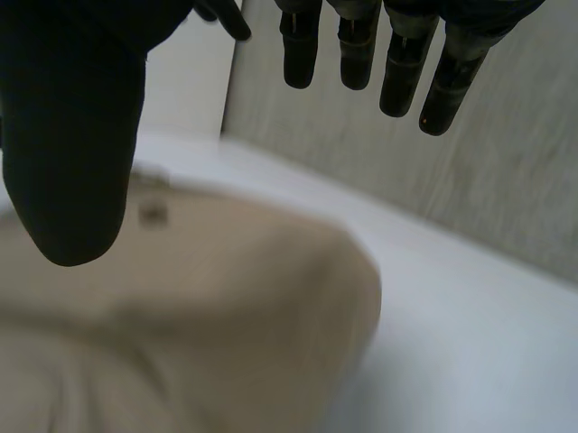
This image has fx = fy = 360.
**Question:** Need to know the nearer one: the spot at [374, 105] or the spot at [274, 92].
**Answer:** The spot at [374, 105].

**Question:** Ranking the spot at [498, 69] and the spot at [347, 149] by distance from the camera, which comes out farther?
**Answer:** The spot at [347, 149].

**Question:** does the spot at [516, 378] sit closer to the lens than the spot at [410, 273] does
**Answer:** Yes.

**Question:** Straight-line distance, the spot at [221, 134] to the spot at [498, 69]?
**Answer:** 65.2 centimetres.

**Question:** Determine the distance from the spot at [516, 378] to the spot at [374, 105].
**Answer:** 51.5 centimetres.

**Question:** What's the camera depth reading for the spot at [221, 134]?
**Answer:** 96.0 centimetres.

